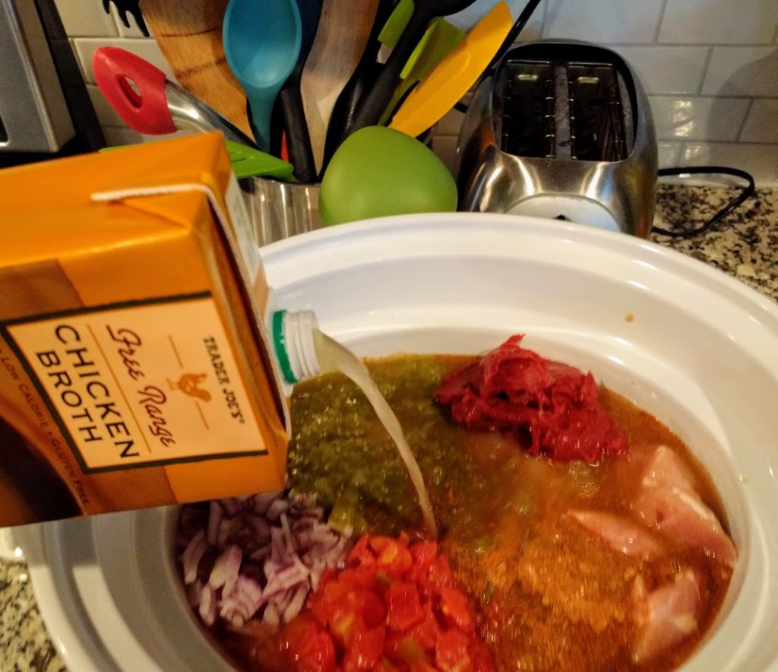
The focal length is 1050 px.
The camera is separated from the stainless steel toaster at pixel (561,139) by 83.4 cm.
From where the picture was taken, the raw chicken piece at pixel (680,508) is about 73.9 cm away.
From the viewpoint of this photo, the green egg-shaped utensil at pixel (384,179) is 81.1 cm away.
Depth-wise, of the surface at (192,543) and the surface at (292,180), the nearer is the surface at (192,543).
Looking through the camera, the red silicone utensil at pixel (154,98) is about 84.7 cm away.
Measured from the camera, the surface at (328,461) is 78.8 cm away.
